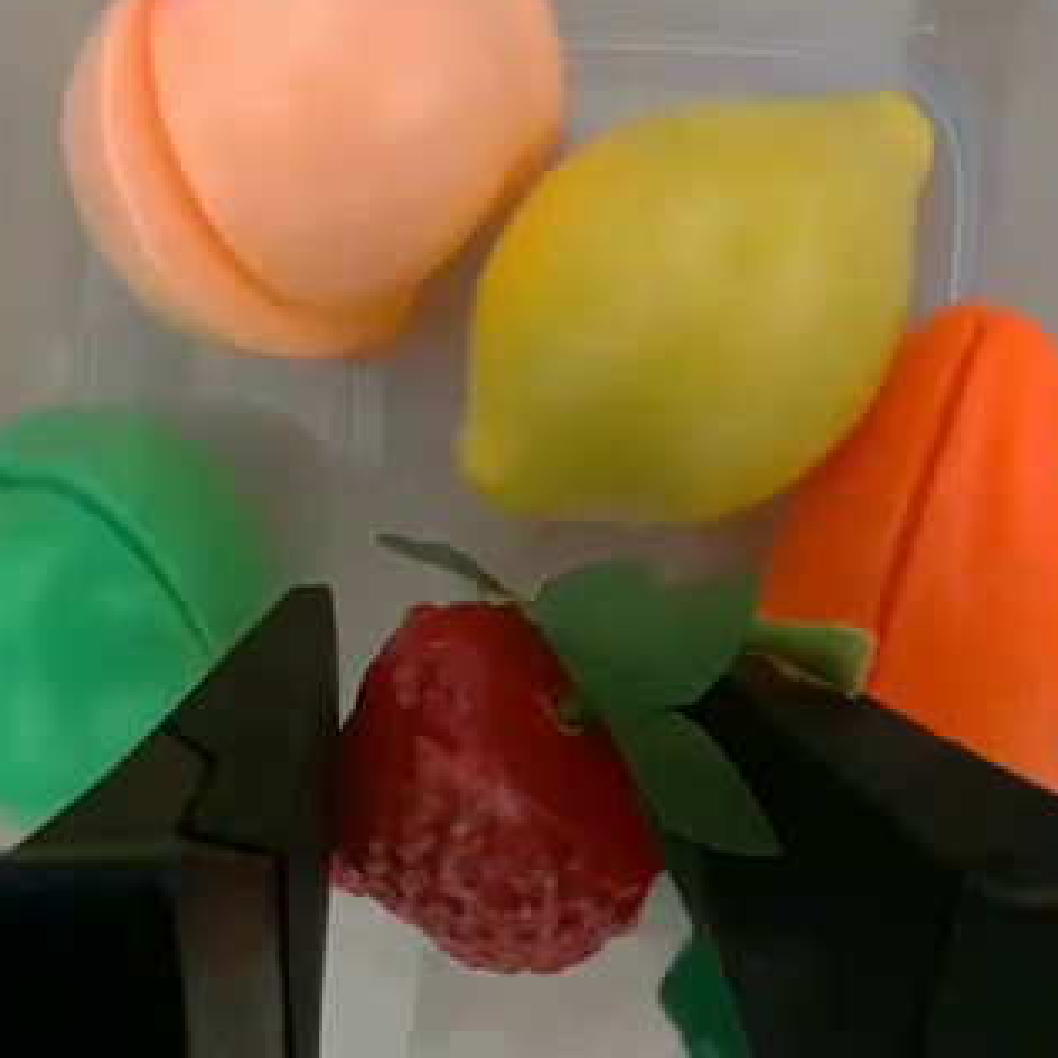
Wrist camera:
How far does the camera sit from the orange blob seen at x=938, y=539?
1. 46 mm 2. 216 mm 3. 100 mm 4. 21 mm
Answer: 3.
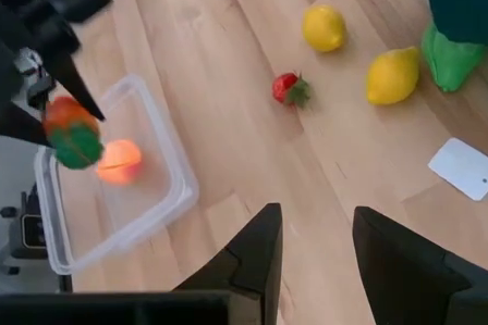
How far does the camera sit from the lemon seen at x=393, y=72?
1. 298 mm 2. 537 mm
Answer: 1.
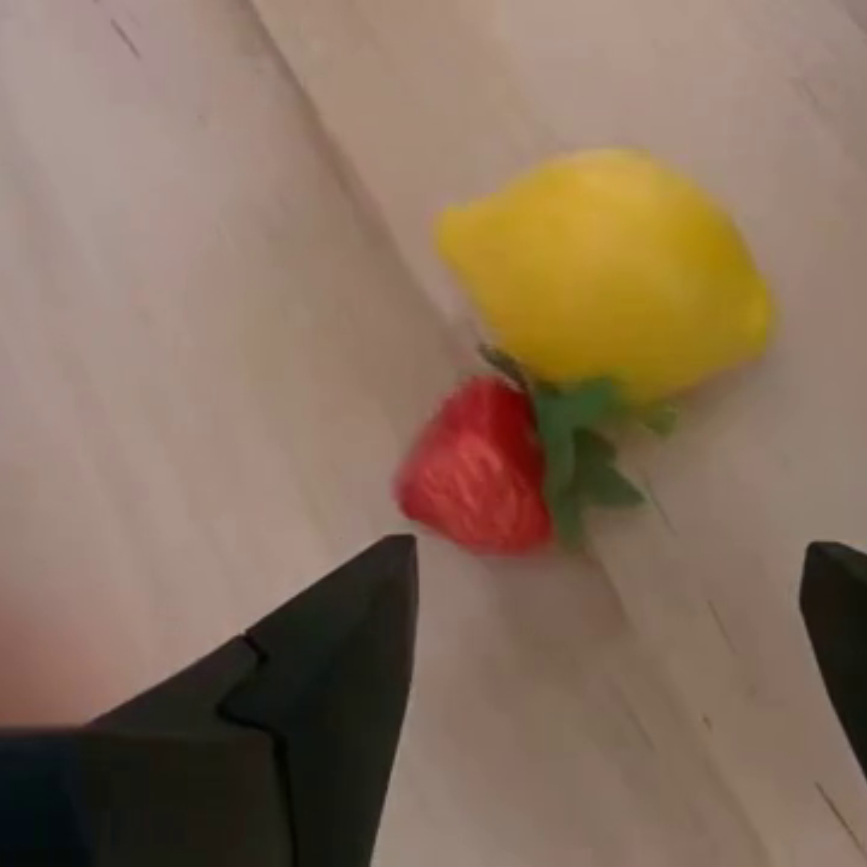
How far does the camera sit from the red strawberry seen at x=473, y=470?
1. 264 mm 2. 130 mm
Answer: 2.
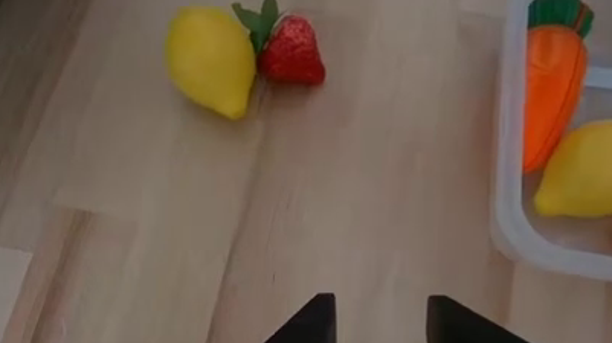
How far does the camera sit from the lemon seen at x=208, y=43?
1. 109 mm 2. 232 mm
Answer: 2.
